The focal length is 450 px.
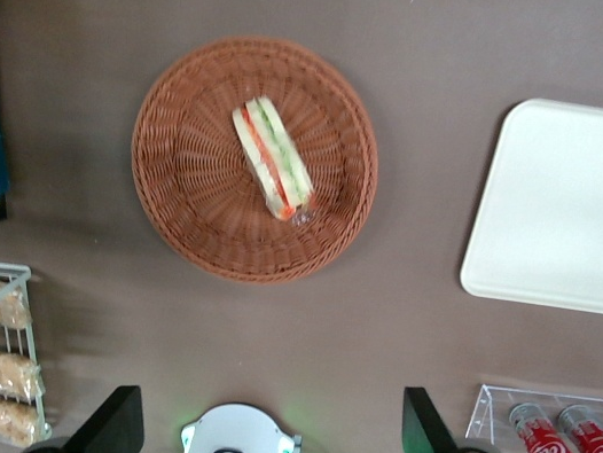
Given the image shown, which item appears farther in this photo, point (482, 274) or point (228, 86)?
point (482, 274)

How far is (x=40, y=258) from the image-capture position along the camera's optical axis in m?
0.647

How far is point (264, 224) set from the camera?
598mm

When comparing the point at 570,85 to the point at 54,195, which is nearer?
the point at 570,85

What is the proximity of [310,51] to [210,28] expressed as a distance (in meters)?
0.121

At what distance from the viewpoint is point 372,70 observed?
1.784ft

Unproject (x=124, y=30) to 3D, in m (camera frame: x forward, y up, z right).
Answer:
(0.546, 0.234, -0.212)

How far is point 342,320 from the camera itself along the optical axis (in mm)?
652

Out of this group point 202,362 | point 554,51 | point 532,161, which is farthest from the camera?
point 202,362

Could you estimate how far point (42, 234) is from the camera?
0.635 m

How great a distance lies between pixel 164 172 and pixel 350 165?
9.25 inches

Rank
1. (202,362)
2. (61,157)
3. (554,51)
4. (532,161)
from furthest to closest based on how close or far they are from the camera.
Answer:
(202,362)
(61,157)
(532,161)
(554,51)

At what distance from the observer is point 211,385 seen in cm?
70.3

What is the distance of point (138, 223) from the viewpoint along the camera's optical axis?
622 mm

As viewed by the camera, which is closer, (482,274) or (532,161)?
(532,161)

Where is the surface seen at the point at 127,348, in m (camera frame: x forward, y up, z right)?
(0.689, -0.191, -0.272)

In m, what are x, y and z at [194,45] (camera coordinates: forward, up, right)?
(0.547, 0.217, -0.129)

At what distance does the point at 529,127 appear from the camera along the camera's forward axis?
0.550m

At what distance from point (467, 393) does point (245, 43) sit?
0.593 metres

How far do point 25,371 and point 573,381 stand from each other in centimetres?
83.4

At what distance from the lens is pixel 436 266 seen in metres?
0.617

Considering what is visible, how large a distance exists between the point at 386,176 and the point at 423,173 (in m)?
0.047

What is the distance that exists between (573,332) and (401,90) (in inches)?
17.09
